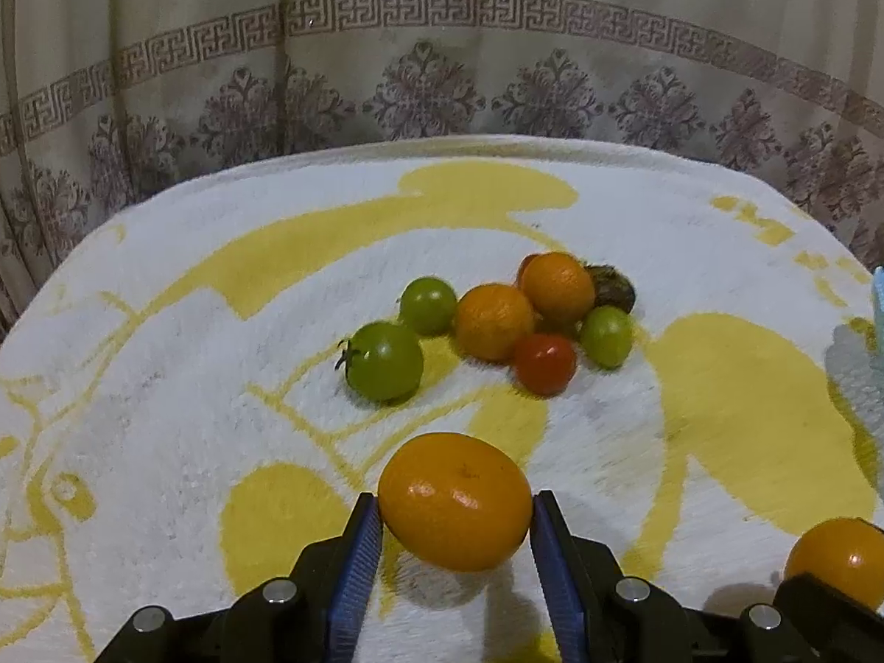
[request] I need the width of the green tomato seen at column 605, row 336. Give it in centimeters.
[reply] 2.7 centimeters.
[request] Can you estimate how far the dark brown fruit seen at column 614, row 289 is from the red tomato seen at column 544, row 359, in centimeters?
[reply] 7.4 centimeters.
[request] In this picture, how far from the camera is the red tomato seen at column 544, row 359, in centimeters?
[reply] 19.7 centimeters.
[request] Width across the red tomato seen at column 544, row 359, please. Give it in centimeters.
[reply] 2.8 centimeters.
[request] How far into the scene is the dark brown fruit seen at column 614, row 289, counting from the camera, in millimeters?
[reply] 234 millimeters.
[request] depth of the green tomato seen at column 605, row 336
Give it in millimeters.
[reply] 210 millimeters.
